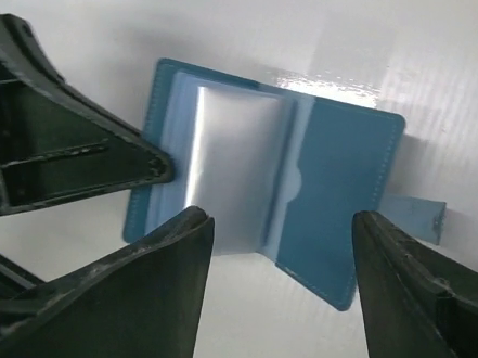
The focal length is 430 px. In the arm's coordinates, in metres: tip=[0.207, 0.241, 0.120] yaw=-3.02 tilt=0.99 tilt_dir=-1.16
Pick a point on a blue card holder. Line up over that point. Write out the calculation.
Blue card holder: pixel (334, 190)
Going straight down, the gripper lands at: (344, 208)
Error right in the picture ~ -0.006 m
Error up in the picture ~ 0.010 m
Picture right, in the arm's axes = (cos(yaw), sin(yaw)) = (cos(-3.02), sin(-3.02)) = (-0.993, -0.121)
Picture up, in the arm's axes = (-sin(yaw), cos(yaw)) = (0.121, -0.993)
Move = error right * picture right + error up * picture up = -0.006 * (-0.993, -0.121) + 0.010 * (0.121, -0.993) = (0.007, -0.009) m
New position = tip + move = (0.207, 0.241) + (0.007, -0.009) = (0.214, 0.232) m
Distance to move = sqrt(0.007**2 + (-0.009)**2) = 0.011 m
Lined up before the move (within 0.02 m)? 0.011 < 0.02, so yes
